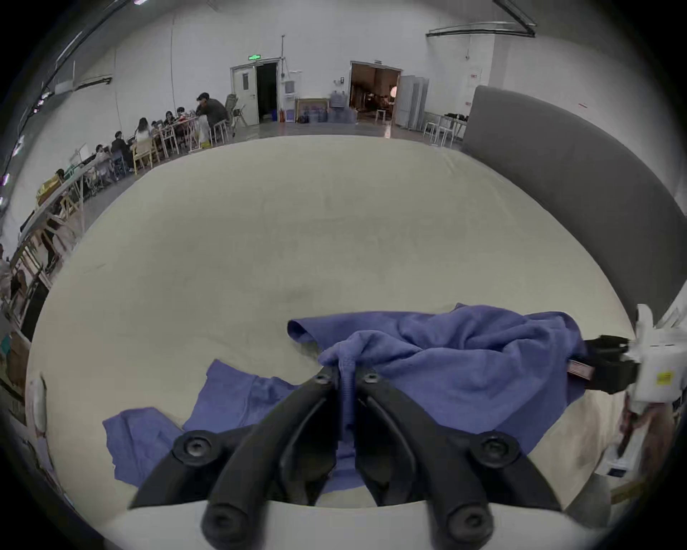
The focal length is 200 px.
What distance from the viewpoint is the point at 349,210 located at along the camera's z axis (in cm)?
39.1

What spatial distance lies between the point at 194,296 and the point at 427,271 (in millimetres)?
340

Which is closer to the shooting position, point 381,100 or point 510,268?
point 510,268

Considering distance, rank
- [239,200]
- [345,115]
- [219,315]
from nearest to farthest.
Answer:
[219,315]
[239,200]
[345,115]

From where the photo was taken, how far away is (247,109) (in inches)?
170.63

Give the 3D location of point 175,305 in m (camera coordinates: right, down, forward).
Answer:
(-0.235, 0.042, 0.220)

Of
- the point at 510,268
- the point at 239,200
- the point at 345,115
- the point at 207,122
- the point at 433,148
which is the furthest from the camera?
the point at 345,115

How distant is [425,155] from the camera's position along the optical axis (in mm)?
804

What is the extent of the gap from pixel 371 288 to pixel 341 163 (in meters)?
0.508

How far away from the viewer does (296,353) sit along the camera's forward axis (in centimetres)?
20.0

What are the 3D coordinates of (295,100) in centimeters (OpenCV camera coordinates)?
(-136.6, -496.4, 429.5)

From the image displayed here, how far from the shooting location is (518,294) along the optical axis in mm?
270

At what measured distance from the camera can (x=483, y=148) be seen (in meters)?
0.873

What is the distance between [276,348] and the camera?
7.93 inches

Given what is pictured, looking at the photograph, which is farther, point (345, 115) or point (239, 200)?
point (345, 115)

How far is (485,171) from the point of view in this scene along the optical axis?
80.7cm

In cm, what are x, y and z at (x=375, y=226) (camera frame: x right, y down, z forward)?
(5.6, -8.8, 35.9)

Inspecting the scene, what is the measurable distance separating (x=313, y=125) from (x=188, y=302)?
19.010ft

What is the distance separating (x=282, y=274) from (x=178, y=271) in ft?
0.604

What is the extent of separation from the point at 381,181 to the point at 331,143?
18.02 inches

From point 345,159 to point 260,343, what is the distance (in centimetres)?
64.4

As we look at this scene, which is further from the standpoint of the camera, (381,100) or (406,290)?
(381,100)

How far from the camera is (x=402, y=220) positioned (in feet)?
1.250
